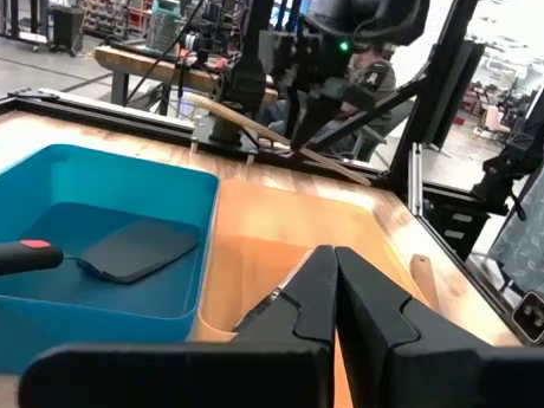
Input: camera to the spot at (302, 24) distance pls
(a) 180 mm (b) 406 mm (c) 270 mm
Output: b
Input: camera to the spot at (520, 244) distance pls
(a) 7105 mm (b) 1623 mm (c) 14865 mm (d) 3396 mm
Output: b
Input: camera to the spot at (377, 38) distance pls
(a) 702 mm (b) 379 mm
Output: b
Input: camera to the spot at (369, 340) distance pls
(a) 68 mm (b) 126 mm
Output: a
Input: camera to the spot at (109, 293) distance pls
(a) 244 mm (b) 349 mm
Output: b
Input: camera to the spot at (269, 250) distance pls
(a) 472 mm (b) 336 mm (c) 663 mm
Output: a
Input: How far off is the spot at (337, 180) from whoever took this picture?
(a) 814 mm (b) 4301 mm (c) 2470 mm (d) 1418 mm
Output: a
